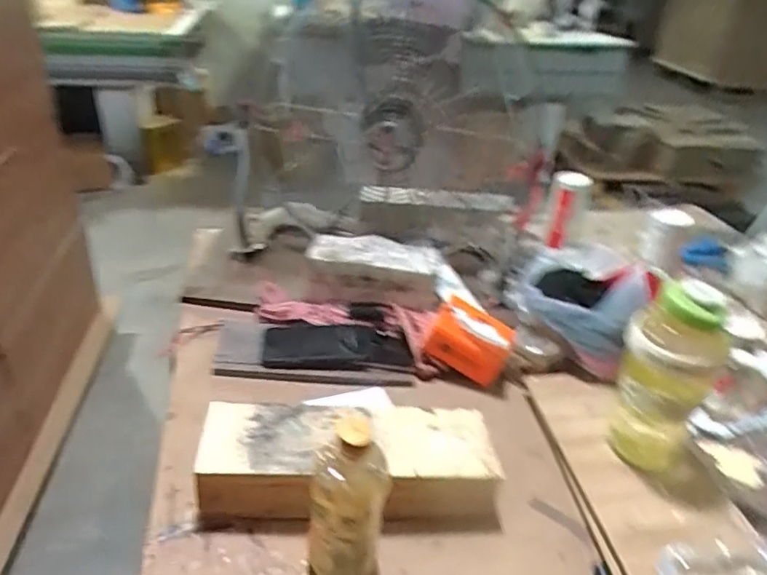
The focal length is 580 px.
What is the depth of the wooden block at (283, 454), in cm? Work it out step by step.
Edge pixels: (193, 465), (501, 465)
True size: about 36.4 cm
Size in the image = 501 - 193 = 308 px
Depth = focal length * true size / size in the image = 580 * 36.4 / 308 = 68.5 cm
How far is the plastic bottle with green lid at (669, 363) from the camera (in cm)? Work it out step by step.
Edge pixels: (707, 284), (620, 457)
True size: about 23.7 cm
Size in the image = sqrt((707 - 620)^2 + (457 - 284)^2) = 194 px
Depth = focal length * true size / size in the image = 580 * 23.7 / 194 = 70.9 cm
